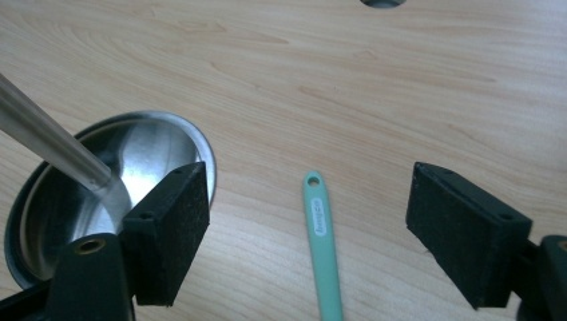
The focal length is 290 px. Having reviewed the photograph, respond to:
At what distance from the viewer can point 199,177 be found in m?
0.092

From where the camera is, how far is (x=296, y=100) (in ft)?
0.773

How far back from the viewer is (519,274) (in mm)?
65

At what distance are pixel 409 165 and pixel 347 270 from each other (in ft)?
0.271

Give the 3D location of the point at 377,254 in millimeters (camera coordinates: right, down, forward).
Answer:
(54, 54, 164)

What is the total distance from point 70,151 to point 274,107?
0.456ft

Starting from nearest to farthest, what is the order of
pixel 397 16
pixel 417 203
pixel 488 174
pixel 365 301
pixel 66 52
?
pixel 417 203 → pixel 365 301 → pixel 488 174 → pixel 397 16 → pixel 66 52

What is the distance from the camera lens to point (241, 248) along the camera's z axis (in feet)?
0.574

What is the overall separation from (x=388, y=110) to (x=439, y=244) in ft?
0.506

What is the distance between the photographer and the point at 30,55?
0.315 m

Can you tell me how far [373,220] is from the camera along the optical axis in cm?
17.6

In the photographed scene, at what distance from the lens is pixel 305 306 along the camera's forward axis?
0.154 metres

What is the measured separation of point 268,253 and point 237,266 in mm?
19

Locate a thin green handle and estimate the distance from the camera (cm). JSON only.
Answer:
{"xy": [322, 246], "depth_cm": 16.4}

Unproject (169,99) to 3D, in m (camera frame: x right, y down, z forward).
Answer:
(-0.099, -0.053, 0.253)

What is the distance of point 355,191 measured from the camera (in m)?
0.187

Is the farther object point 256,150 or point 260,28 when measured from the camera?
point 260,28

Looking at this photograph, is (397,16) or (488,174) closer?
(488,174)
